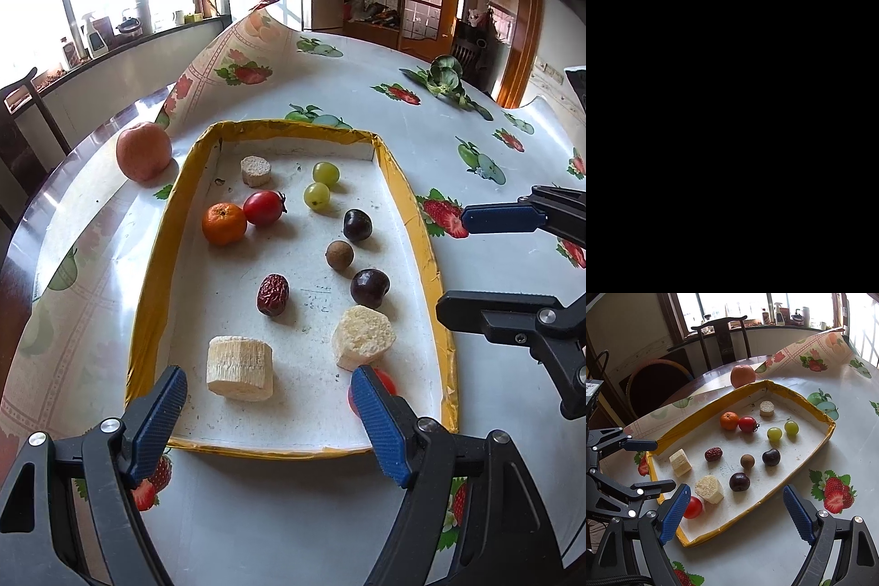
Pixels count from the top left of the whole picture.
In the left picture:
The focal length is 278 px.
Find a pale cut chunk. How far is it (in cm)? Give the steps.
Position in the image: (239, 368)
Edge pixels: (206, 367), (273, 370)
Apparent span = √((273 − 206)² + (370 − 367)²) = 67 px
Real span ≈ 3.7 cm
Depth = focal length × real span ÷ apparent span = 278 × 3.7 ÷ 67 = 15.4 cm
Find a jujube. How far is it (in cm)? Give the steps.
Position in the image: (272, 294)
Edge pixels: (266, 314), (280, 275)
Apparent span = √((280 − 266)² + (314 − 275)²) = 41 px
Real span ≈ 2.9 cm
Depth = focal length × real span ÷ apparent span = 278 × 2.9 ÷ 41 = 19.7 cm
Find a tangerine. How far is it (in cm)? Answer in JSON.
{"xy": [224, 223], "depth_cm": 20.4}
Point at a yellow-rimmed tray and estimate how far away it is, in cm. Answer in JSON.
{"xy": [151, 271], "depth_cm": 16.5}
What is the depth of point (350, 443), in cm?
14.7
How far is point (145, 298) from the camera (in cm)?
15.7
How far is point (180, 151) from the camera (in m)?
0.30
